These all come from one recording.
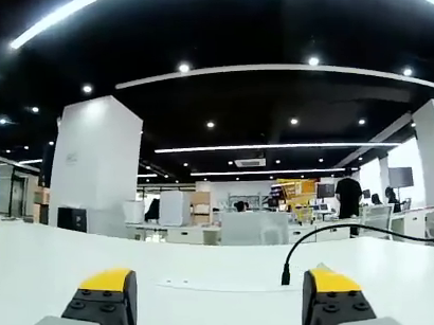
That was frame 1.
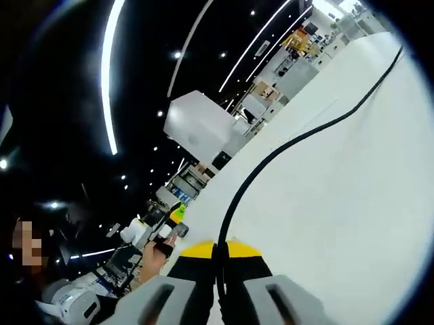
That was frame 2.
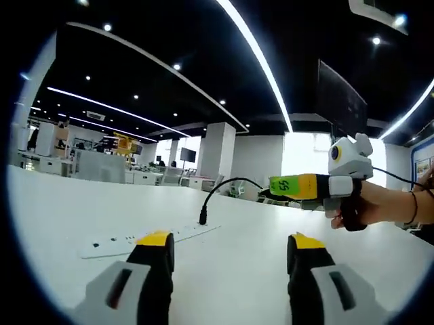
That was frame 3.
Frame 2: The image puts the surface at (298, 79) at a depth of 3 feet.
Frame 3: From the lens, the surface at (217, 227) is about 1 foot away.
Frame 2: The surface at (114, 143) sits 7 feet from the camera.
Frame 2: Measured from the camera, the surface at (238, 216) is 1 foot away.
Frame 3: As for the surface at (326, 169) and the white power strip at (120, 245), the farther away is the surface at (326, 169).
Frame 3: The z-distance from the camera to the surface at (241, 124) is 15 feet.
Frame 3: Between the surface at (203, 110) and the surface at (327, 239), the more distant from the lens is the surface at (203, 110).
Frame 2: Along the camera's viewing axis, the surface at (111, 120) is 5 feet out.
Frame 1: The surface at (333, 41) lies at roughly 7 feet from the camera.
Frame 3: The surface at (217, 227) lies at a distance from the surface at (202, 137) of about 20 feet.
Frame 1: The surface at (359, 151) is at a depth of 17 feet.
